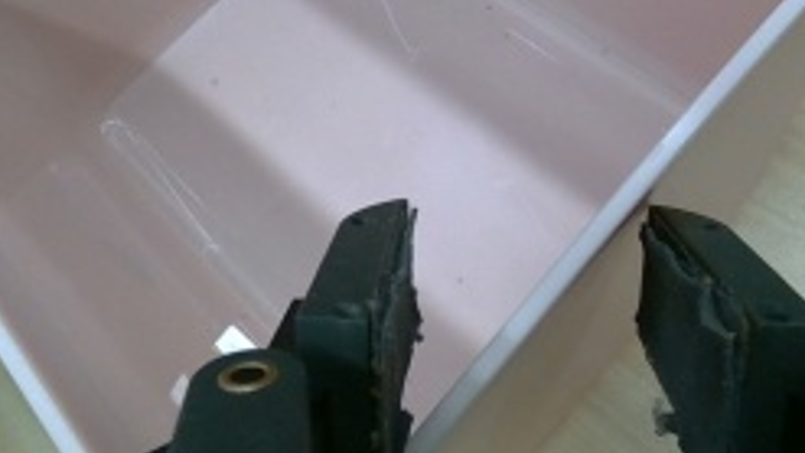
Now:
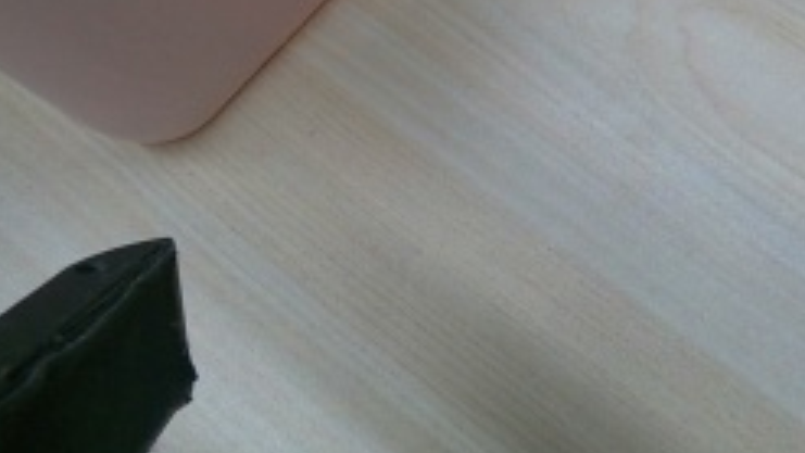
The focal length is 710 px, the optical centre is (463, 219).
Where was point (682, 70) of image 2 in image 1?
out of view
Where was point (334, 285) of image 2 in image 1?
out of view
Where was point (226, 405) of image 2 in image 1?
out of view
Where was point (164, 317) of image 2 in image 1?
on the gripper
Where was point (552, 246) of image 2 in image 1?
out of view
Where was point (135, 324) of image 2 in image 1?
on the gripper
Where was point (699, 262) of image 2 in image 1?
out of view
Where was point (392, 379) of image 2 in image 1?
out of view
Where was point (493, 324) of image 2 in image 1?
out of view
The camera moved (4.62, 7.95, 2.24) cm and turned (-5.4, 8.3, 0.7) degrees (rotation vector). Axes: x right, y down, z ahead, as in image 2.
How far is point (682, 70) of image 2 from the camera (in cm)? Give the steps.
In image 1: out of view, so can't triangulate
Depth ≈ 17.6 cm
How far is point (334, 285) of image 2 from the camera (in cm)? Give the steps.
In image 1: out of view, so can't triangulate
Depth ≈ 16.6 cm
